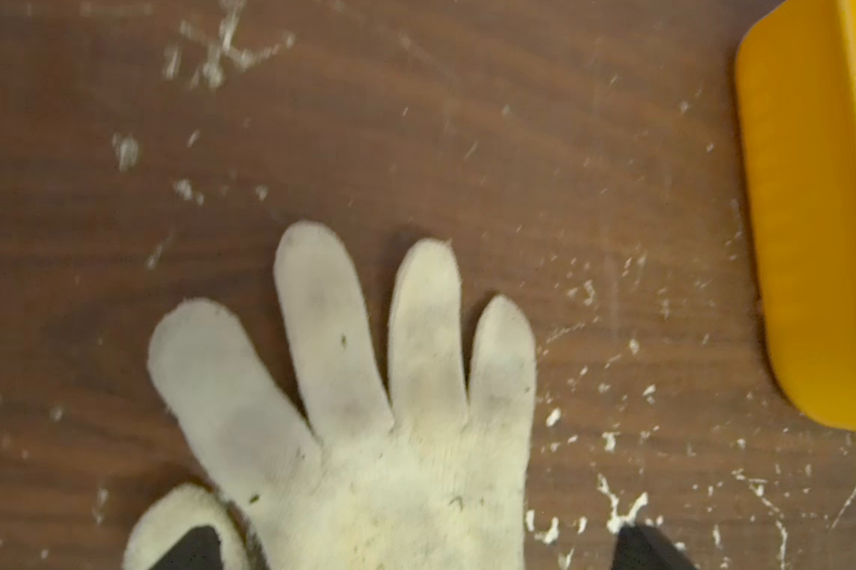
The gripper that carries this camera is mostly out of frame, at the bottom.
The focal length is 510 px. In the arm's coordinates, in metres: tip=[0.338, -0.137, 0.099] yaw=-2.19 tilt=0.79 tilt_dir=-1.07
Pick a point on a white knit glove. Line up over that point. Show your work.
White knit glove: pixel (390, 446)
Spot straight below the gripper: (317, 484)
Error right in the image: about 0.025 m
Error up in the image: about 0.010 m
Image right, in the arm's axes = (cos(yaw), sin(yaw)) = (cos(-2.19), sin(-2.19)) = (-0.580, -0.814)
Image up, in the arm's axes = (-sin(yaw), cos(yaw)) = (0.814, -0.580)
Move = error right * image right + error up * image up = 0.025 * (-0.580, -0.814) + 0.010 * (0.814, -0.580) = (-0.006, -0.026) m
Goal = tip + move = (0.338, -0.137) + (-0.006, -0.026) = (0.332, -0.163) m
Distance to move = sqrt((-0.006)^2 + (-0.026)^2) = 0.027 m
Lined up before the move (within 0.02 m)? 0.027 >= 0.02, so no
